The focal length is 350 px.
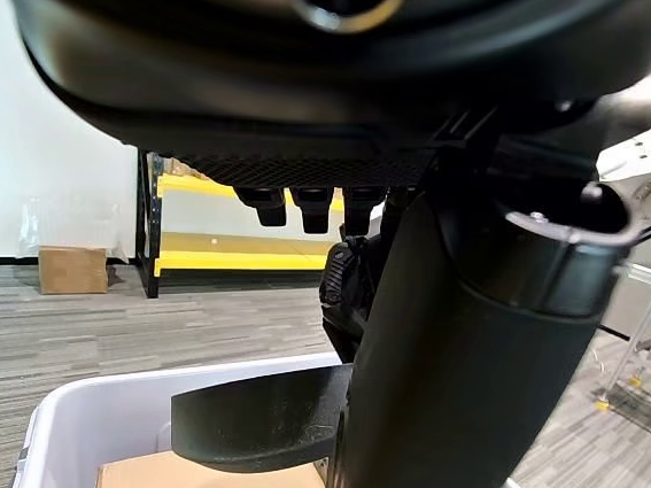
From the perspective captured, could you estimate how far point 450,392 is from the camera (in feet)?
0.226

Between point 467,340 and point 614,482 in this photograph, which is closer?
point 467,340

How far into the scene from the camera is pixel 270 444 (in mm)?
127

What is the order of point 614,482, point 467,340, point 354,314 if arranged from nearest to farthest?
1. point 467,340
2. point 354,314
3. point 614,482

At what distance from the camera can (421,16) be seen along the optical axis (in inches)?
1.73

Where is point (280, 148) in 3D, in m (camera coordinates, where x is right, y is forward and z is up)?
(-0.008, 0.059, 0.016)

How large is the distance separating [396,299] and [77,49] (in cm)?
6.6

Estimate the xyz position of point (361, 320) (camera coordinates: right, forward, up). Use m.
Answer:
(0.020, 0.199, -0.046)

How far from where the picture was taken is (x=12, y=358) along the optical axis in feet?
3.418

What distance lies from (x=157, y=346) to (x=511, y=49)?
1.418 m

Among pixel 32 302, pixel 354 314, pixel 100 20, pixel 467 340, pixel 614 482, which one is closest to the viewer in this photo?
pixel 100 20

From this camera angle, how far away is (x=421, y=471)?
7.8 cm

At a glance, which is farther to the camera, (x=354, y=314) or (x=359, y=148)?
(x=354, y=314)

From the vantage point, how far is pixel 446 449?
7.4 centimetres

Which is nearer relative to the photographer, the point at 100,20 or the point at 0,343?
the point at 100,20

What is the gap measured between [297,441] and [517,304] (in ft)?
0.312

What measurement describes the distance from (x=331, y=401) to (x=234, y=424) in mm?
49

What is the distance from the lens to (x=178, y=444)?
0.150 meters

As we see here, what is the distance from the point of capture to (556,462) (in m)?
1.108

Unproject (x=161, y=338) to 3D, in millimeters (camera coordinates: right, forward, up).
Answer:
(-614, 1308, -356)

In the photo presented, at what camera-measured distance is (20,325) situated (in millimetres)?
1199

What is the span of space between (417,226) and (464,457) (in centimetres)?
5.2

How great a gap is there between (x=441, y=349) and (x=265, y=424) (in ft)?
0.305
